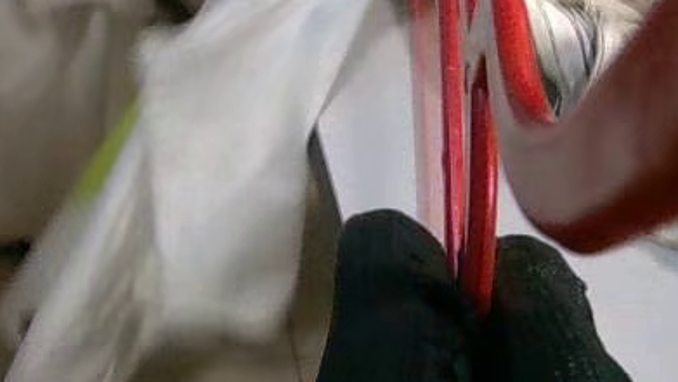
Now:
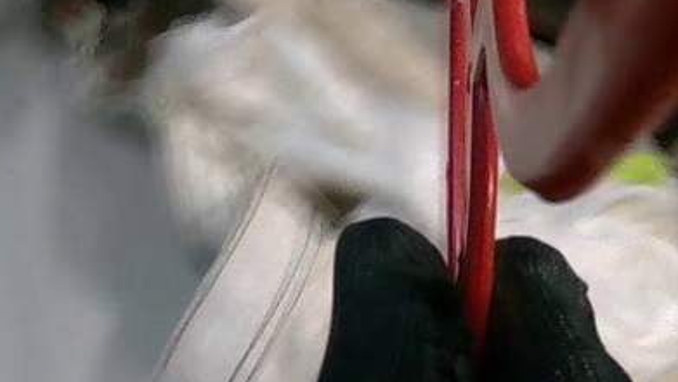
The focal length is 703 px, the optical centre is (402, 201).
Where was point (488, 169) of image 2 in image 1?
on the gripper
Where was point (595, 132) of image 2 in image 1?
on the gripper
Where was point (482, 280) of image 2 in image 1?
on the gripper
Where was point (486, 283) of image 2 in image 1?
on the gripper
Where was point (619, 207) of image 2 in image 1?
out of view
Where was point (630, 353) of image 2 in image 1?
out of view
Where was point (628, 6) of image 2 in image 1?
on the gripper
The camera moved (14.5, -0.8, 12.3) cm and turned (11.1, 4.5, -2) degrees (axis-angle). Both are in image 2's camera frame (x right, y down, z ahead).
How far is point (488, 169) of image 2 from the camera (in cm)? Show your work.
Same point in image 1: it moves with the camera, so can't triangulate
Estimated depth ≈ 8.3 cm
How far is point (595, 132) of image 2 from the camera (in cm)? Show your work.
Same point in image 1: it moves with the camera, so can't triangulate
Estimated depth ≈ 6.7 cm
